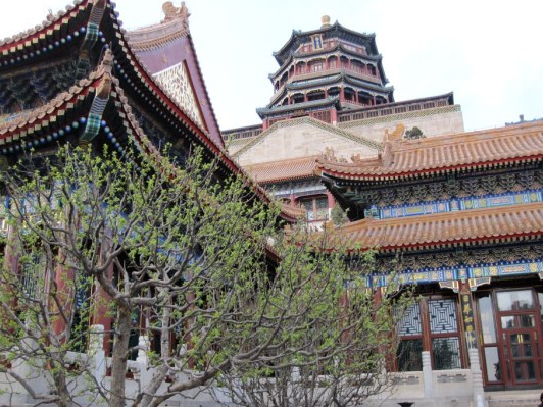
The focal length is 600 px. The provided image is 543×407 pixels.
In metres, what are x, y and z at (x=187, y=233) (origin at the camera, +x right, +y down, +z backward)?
(-1.04, 0.37, -7.47)

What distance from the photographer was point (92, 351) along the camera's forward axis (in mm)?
8198

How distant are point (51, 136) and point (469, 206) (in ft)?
42.8

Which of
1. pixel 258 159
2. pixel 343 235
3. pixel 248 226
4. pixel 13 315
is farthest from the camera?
pixel 258 159

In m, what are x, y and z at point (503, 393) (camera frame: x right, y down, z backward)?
(6.00, 4.91, -15.38)

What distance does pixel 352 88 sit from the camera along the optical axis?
49843 millimetres

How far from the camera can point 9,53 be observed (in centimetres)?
1221

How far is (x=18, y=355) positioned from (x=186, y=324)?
5689 mm

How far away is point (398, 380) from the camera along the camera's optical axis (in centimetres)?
1388

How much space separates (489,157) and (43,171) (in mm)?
12862

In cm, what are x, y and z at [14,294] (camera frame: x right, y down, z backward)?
(-280, 99, -662)

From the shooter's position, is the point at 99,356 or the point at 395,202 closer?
the point at 99,356

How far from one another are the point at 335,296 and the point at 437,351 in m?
8.09

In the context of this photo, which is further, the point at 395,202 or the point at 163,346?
the point at 395,202

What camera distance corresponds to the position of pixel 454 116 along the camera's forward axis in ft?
145

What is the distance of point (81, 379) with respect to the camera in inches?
329

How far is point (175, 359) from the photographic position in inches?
243

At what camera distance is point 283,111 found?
47838 mm

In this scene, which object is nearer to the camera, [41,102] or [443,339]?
[41,102]

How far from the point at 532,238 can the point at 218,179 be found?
332 inches

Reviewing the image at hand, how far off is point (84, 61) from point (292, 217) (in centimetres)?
1001

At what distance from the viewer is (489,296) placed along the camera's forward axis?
1702 cm

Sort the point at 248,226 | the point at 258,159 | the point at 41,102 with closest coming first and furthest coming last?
1. the point at 248,226
2. the point at 41,102
3. the point at 258,159
